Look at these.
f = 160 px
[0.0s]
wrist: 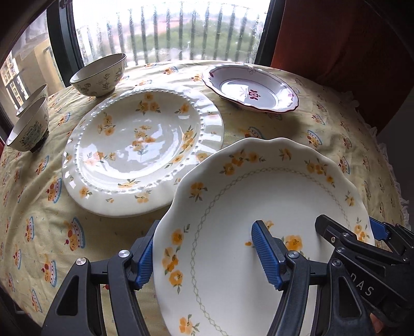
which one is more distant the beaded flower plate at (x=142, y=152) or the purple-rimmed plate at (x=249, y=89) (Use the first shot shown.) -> purple-rimmed plate
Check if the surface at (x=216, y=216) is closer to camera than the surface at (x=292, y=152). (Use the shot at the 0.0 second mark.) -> Yep.
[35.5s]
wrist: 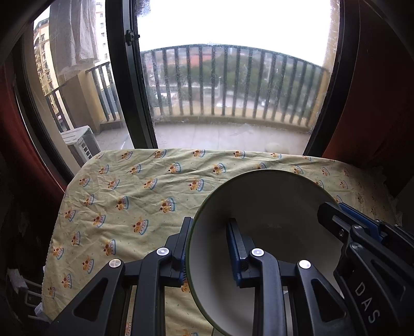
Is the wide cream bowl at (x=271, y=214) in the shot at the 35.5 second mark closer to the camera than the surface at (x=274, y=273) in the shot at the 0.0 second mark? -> Nope.
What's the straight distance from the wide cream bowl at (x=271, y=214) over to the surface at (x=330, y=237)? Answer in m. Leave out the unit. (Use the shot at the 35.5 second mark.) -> 0.058
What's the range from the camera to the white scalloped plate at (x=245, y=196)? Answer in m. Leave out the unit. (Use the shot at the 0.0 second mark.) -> 0.138
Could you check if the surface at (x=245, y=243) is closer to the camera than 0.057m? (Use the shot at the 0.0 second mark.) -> Nope.
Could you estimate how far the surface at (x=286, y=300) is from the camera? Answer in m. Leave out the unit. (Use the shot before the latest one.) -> 0.046
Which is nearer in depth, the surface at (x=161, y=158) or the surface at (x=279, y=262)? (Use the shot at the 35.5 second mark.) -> surface at (x=279, y=262)
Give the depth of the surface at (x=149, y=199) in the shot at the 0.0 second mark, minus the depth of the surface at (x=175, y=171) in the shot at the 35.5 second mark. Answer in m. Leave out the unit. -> -0.290
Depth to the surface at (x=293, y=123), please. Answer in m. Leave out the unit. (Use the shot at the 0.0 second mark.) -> 0.242
